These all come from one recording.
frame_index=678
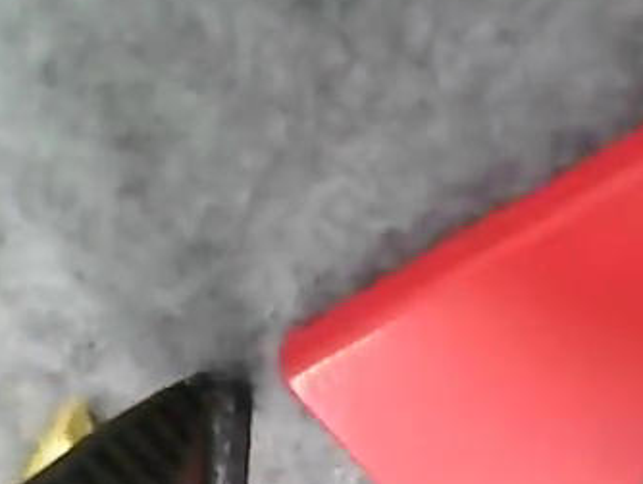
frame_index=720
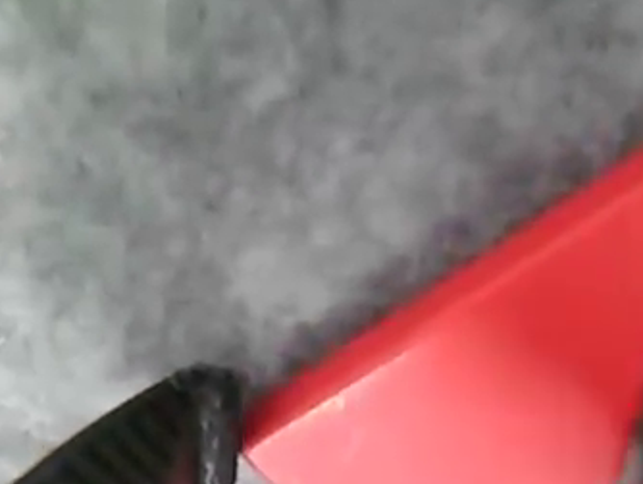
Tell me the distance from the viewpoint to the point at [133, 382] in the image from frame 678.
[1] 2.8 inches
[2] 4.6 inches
2
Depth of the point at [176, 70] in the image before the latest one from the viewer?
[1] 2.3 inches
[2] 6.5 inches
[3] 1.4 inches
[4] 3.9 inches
4
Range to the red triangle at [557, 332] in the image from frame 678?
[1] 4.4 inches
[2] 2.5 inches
1
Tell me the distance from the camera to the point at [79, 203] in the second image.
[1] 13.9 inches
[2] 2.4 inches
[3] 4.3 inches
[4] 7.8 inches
3
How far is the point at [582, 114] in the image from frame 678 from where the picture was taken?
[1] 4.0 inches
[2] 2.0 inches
1
